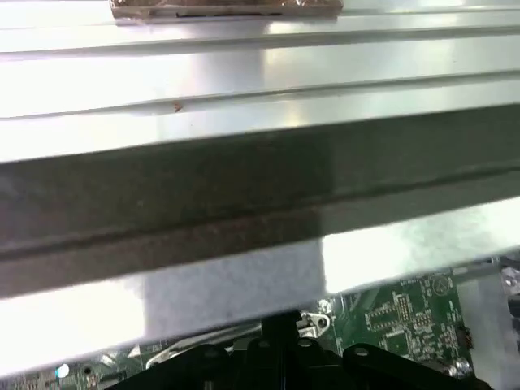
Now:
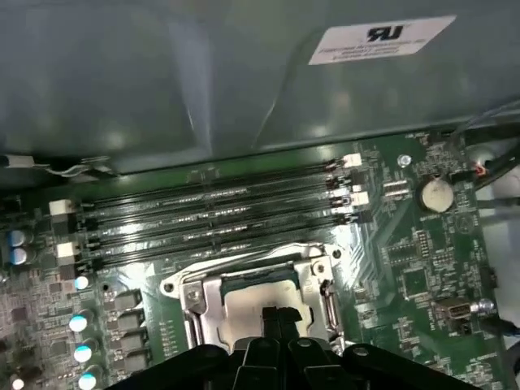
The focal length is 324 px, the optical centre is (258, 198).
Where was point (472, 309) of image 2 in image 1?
[451, 374]
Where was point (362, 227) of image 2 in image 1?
[346, 295]
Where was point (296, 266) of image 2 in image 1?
hidden
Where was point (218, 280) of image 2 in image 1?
hidden
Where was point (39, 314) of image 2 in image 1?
out of view
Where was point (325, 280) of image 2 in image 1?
hidden
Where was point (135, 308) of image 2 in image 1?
out of view
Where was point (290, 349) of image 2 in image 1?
on the gripper
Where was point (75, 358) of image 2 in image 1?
out of view
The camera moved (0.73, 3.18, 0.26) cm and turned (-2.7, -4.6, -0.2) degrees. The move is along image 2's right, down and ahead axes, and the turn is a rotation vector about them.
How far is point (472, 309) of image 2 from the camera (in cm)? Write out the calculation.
Match in image 1: (451, 374)
Lens distortion: small
Without the rotation = (451, 374) rotated by (2.7, 4.6, 0.2) degrees = (482, 364)
Disparity in y = 364 - 309 = 55 px
Pixels from centre = 364 - 198 = 166 px
Depth = (focal length * move down - pixels from centre * move ahead) / disparity = (324 * 3.18 - 166 * 0.26) / 55 = (1030.32 - 43.16) / 55 = 987.16 / 55 = 17.9 cm
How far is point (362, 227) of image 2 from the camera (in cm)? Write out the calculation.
Match in image 1: (346, 295)
Lens distortion: small
Without the rotation = (346, 295) rotated by (2.7, 4.6, 0.2) degrees = (373, 281)
Disparity in y = 281 - 227 = 54 px
Pixels from centre = 281 - 198 = 83 px
Depth = (focal length * move down - pixels from centre * move ahead) / disparity = (324 * 3.18 - 83 * 0.26) / 54 = (1030.32 - 21.58) / 54 = 1008.74 / 54 = 18.7 cm
